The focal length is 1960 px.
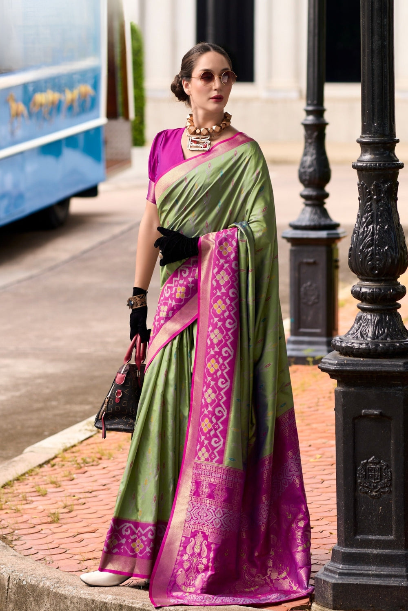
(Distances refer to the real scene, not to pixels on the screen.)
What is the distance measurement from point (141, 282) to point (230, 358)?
2.32 feet

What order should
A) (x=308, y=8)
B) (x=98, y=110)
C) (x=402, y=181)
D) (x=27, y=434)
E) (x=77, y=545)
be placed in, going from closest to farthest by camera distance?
(x=77, y=545) → (x=27, y=434) → (x=308, y=8) → (x=98, y=110) → (x=402, y=181)

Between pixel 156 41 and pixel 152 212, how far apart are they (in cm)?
4214

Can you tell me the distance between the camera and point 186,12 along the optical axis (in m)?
48.5

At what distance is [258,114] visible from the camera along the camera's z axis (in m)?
48.3

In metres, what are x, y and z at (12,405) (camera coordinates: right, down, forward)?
(-1.25, 0.65, 12.78)

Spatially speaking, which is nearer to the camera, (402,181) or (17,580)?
(17,580)

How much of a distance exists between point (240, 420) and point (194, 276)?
21.9 inches

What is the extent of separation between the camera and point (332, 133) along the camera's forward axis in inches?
1880

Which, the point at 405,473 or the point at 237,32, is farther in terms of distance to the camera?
the point at 237,32

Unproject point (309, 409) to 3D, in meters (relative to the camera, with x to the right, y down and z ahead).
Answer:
(0.64, 0.64, 11.99)

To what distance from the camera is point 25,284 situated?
20720 millimetres

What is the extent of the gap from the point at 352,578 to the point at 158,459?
2.58ft

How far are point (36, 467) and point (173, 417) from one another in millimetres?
3505

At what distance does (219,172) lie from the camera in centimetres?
662

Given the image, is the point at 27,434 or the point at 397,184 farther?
the point at 27,434

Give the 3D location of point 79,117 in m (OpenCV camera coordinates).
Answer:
(-1.70, -2.59, 26.85)

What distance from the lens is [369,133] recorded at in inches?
254

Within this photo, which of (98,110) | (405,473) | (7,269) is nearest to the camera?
(405,473)

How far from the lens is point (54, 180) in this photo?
25.2m

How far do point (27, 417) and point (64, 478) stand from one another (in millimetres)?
2565

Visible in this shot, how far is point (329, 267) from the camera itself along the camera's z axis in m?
14.2

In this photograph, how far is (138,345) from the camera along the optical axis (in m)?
7.07
